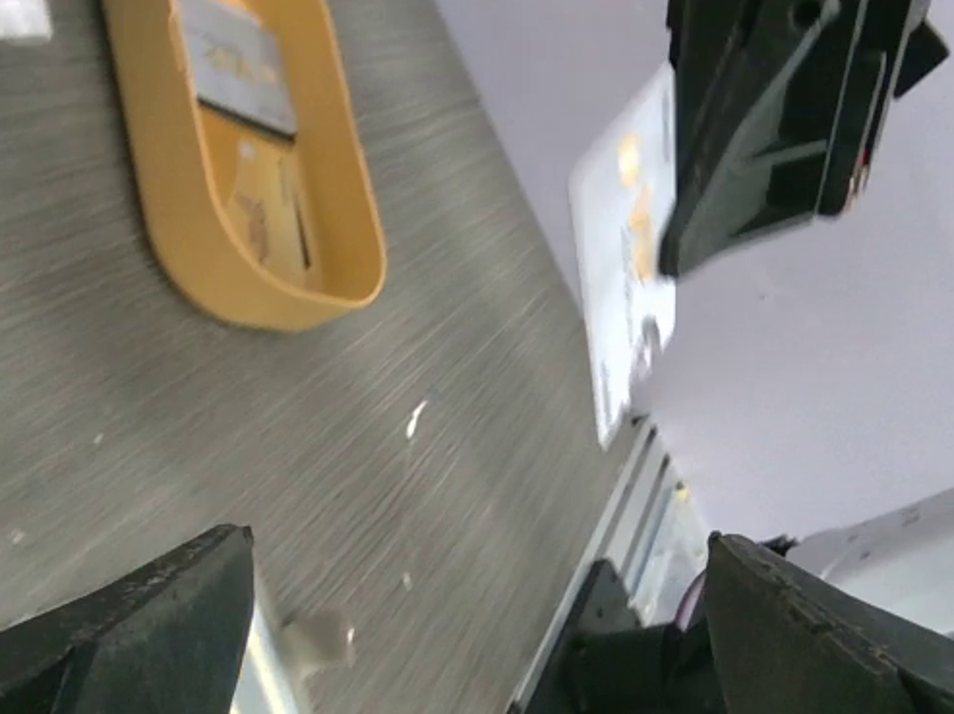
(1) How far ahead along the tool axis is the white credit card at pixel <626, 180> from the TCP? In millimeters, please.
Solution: 93
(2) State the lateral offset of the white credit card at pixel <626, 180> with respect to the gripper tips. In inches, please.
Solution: right 1.4
